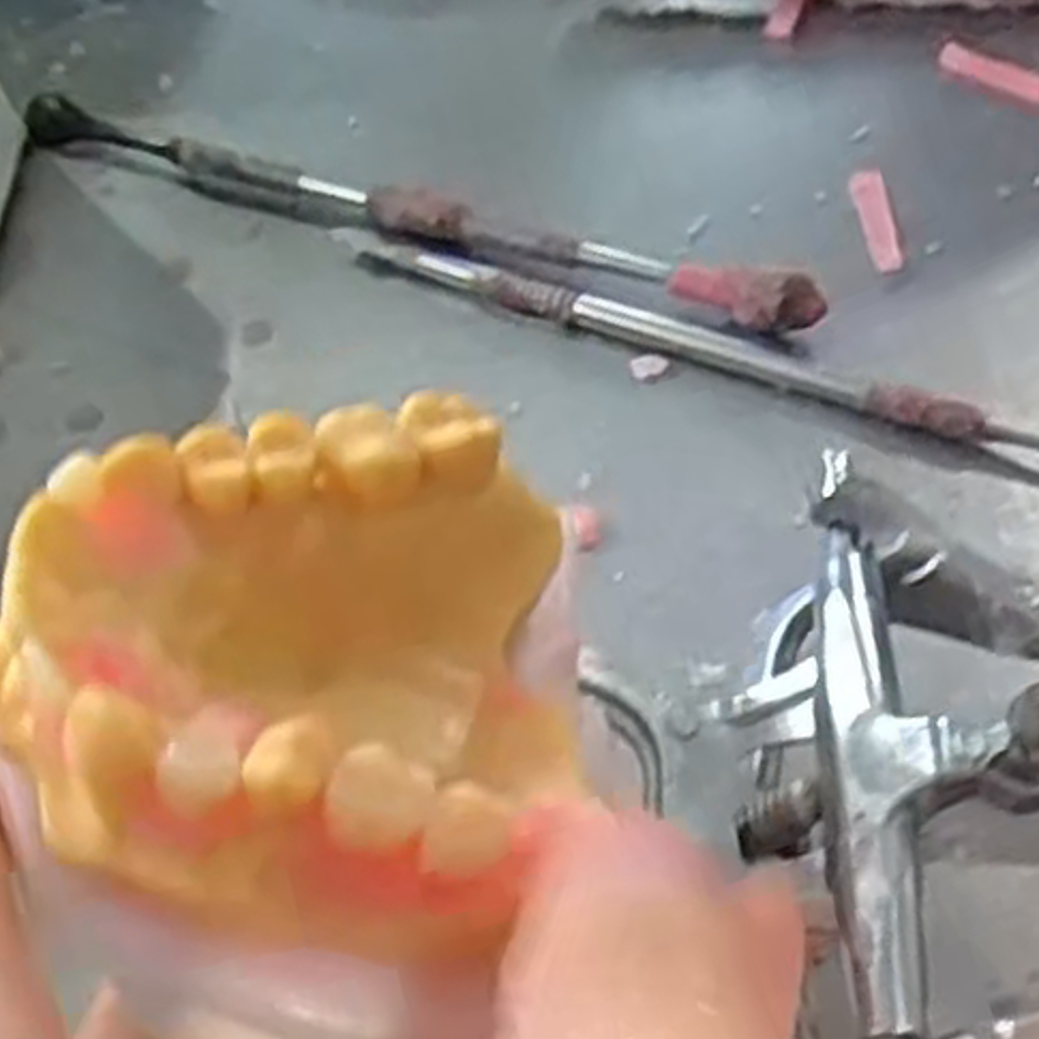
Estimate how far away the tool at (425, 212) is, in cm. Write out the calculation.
Opposite edges: (27, 121), (822, 318)
Real size parallel to the image plane ~ 15.4 cm
Size in the image = sqrt((822 - 27)**2 + (318 - 121)**2) = 819 px
Focal length ~ 1500 px
Depth = focal length * real size / size in the image = 1500 * 15.4 / 819 = 28.2 cm
